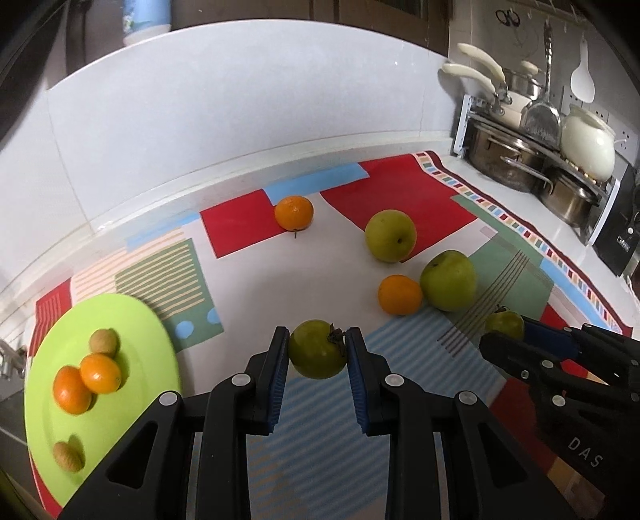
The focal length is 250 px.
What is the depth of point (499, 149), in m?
0.36
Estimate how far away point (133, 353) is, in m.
0.15
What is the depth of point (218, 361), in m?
0.16
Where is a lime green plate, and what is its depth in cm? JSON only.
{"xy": [145, 358], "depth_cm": 14.6}
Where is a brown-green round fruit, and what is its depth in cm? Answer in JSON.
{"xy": [316, 345], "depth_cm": 10.8}
